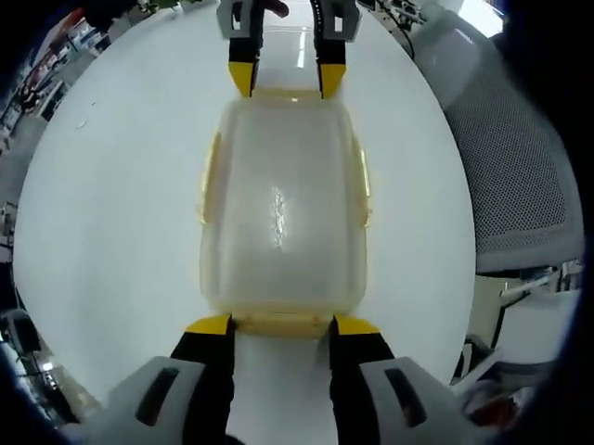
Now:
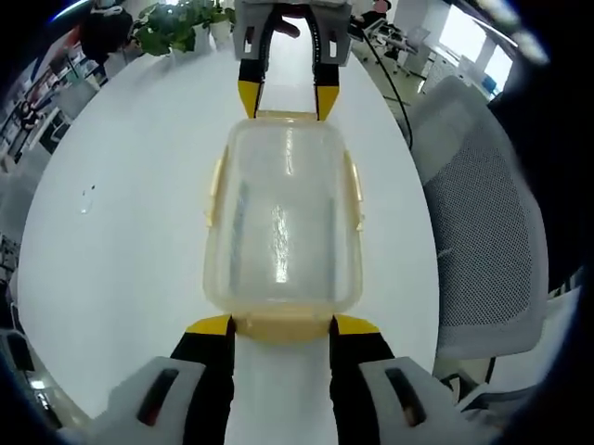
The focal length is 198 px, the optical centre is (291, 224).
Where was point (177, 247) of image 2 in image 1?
[168, 108]
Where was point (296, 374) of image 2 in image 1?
[292, 243]
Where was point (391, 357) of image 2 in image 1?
on the gripper
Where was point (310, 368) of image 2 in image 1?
[314, 234]
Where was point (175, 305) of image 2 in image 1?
[149, 161]
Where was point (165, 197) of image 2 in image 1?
[165, 79]
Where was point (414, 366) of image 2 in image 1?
on the gripper
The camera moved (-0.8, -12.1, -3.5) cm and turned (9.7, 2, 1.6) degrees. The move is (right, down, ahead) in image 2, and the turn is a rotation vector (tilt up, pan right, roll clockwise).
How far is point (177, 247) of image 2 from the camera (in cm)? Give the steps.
Same point in image 1: (168, 108)
Lens distortion: too large to triangulate
Depth by eye ≈ 20.3 cm
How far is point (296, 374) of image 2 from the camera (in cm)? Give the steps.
Same point in image 1: (292, 243)
Lens distortion: too large to triangulate
Depth by eye ≈ 16.1 cm
